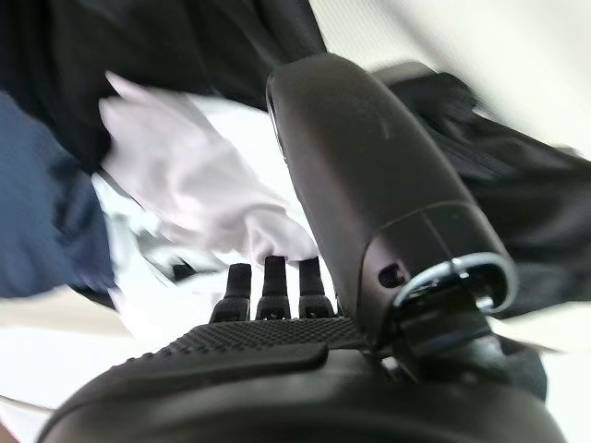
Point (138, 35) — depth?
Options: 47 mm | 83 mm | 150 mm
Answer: 150 mm
